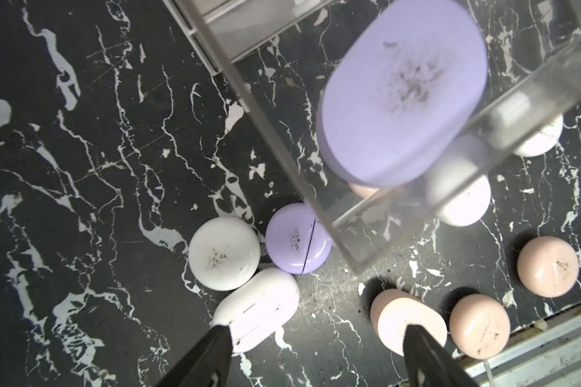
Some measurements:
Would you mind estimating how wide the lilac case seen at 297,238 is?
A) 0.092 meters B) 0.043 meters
B) 0.043 meters
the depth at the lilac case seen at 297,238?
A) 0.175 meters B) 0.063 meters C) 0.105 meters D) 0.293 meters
A) 0.175 meters
